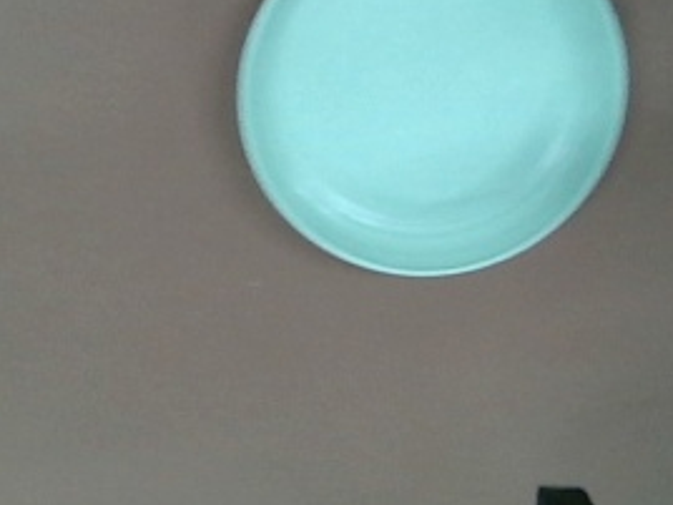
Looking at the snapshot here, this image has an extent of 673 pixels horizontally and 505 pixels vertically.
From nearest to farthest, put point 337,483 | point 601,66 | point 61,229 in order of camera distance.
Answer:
1. point 601,66
2. point 61,229
3. point 337,483

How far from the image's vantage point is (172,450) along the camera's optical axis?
2.002 ft

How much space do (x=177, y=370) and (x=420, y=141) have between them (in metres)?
0.200

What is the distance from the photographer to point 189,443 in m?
0.609

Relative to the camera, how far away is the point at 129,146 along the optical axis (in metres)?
0.528

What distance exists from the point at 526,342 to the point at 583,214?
86 millimetres

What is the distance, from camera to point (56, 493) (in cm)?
62.0

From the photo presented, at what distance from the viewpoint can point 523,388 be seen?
600 millimetres

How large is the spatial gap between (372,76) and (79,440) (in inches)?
11.35

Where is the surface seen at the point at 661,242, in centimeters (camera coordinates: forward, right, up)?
(56.3, 18.7, 0.7)

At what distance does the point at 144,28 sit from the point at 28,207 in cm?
12.3

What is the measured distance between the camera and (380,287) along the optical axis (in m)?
0.568

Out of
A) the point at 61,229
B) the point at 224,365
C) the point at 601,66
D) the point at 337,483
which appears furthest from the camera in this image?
the point at 337,483

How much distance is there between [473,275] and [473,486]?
0.482ft

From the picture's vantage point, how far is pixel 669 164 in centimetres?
54.3

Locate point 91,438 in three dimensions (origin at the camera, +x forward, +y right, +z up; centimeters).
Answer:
(60.5, -14.9, -11.2)

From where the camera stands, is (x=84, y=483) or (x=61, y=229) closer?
(x=61, y=229)

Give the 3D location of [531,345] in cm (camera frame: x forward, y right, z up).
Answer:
(58.8, 11.6, -5.4)

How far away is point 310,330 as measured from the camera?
57.9 centimetres

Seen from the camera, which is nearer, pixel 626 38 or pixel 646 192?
pixel 626 38

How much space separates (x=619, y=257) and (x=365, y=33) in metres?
0.199

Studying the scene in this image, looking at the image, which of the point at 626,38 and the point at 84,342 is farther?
the point at 84,342

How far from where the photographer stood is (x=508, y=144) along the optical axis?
529mm
